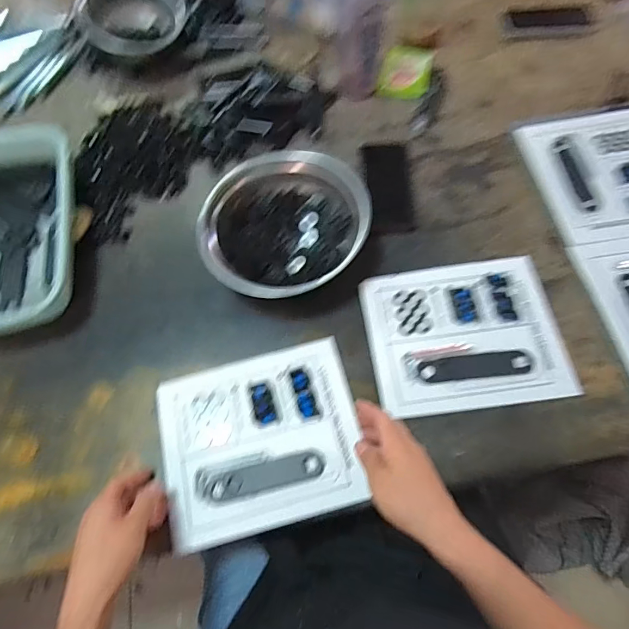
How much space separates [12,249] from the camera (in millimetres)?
626

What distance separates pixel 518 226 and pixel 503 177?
8.8cm

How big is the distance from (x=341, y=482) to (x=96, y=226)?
512 millimetres

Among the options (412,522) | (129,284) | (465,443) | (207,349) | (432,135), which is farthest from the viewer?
(432,135)

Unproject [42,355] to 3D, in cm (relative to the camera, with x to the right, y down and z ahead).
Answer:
(-35.8, 5.4, 55.5)

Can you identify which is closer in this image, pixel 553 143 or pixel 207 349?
pixel 207 349

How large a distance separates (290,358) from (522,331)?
0.290 meters

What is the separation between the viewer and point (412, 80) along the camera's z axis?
72.9cm

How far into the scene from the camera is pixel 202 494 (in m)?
0.463

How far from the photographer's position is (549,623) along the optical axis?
1.006ft

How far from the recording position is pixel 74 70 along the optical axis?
826mm

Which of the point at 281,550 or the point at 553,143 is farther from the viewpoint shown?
the point at 553,143

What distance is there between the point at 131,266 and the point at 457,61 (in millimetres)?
658

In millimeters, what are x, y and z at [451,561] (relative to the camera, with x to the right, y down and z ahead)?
(107, 193, 330)

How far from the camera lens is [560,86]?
0.698 metres

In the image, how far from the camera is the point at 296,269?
0.583m

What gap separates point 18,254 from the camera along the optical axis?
2.048 ft

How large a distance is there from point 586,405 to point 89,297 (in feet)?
2.138

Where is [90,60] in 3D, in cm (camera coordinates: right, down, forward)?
(-44.1, -50.0, 82.9)

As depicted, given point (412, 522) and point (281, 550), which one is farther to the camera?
point (281, 550)

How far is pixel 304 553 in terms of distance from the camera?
0.475m

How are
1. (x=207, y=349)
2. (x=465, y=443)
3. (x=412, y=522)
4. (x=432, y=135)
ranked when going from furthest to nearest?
(x=432, y=135)
(x=207, y=349)
(x=465, y=443)
(x=412, y=522)

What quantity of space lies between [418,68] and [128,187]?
1.761 feet
